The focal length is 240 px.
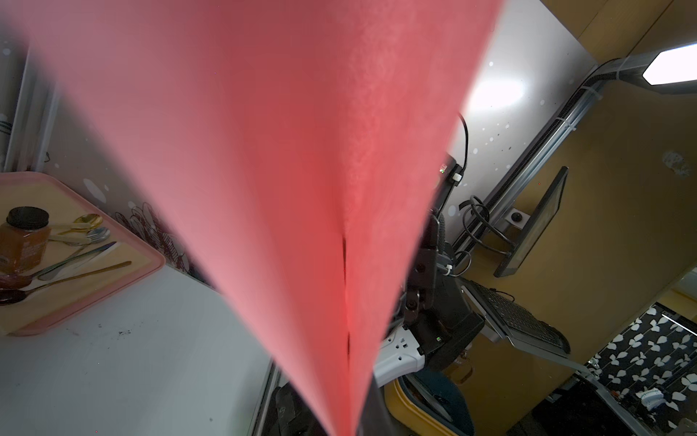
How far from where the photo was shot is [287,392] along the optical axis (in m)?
0.068

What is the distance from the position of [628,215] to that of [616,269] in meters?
0.167

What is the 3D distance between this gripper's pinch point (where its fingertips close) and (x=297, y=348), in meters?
0.021

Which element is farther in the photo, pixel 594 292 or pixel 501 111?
pixel 594 292

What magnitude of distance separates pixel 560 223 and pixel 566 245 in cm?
7.3

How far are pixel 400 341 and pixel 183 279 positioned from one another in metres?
0.552

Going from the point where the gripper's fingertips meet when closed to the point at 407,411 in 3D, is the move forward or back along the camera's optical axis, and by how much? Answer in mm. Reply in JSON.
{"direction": "back", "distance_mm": 30}

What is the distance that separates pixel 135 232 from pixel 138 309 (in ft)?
0.831

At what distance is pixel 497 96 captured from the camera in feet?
1.860

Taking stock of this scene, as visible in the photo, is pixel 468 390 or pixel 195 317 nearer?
pixel 195 317

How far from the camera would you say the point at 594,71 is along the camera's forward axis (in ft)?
1.769

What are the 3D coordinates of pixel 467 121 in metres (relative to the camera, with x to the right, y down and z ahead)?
(0.288, -0.205, 0.583)

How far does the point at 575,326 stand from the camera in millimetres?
815

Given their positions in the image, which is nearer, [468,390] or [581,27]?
[581,27]

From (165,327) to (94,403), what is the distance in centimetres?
14.7

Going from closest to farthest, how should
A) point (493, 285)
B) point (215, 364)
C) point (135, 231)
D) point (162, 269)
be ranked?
1. point (215, 364)
2. point (162, 269)
3. point (135, 231)
4. point (493, 285)

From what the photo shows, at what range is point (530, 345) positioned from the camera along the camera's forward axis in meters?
0.518

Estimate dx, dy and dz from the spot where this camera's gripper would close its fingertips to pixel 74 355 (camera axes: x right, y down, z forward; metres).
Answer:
(-0.434, 0.162, 0.293)

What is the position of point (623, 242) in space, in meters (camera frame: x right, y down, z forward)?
(0.824, 0.081, 0.726)

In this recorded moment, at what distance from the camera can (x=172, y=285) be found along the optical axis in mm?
586

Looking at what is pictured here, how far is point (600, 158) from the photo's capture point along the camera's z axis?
65.7cm

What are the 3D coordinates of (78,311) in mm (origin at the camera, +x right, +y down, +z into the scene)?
(-480, 165, 436)

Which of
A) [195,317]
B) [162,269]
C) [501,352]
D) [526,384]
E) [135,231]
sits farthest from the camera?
[526,384]

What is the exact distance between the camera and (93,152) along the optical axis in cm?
59.4

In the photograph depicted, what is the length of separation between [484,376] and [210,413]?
815 millimetres

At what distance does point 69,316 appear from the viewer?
0.422m

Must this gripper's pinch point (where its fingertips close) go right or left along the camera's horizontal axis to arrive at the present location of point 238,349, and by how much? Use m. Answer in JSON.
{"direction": "left", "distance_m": 0.245}
